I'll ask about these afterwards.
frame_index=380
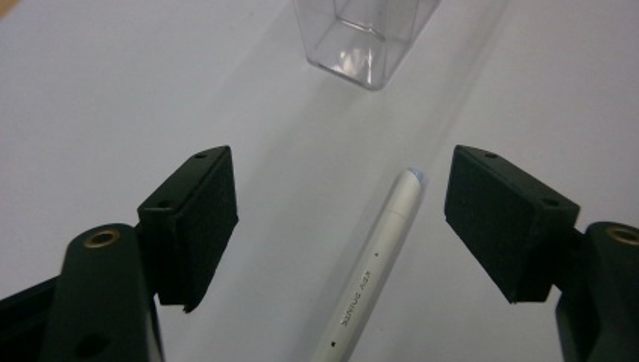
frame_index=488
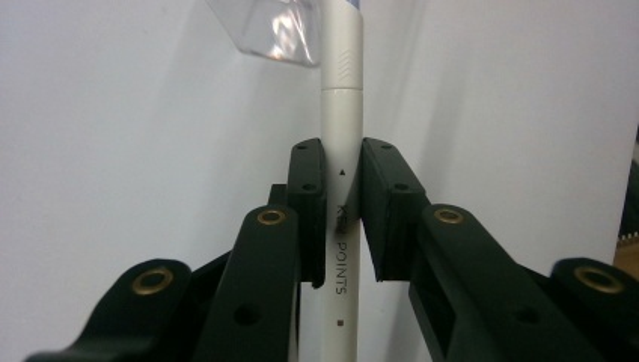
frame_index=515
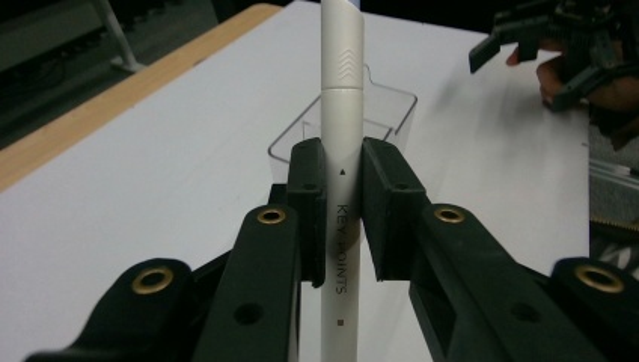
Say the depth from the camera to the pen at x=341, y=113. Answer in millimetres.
~89 mm

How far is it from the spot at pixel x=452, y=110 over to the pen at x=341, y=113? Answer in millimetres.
~354 mm

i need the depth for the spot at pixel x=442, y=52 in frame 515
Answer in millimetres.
~498 mm

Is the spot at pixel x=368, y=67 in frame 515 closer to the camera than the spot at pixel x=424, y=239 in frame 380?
Nope

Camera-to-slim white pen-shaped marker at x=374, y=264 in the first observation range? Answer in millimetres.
~168 mm

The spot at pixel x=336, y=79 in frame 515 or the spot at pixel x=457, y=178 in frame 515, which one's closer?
The spot at pixel x=336, y=79 in frame 515

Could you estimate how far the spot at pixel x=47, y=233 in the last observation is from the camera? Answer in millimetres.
~293 mm

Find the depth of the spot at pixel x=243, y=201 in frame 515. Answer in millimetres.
~313 mm

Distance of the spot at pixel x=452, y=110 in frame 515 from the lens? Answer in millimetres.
~399 mm

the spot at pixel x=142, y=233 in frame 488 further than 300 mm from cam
Nope

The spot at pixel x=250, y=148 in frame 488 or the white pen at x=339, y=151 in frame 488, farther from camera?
The spot at pixel x=250, y=148 in frame 488

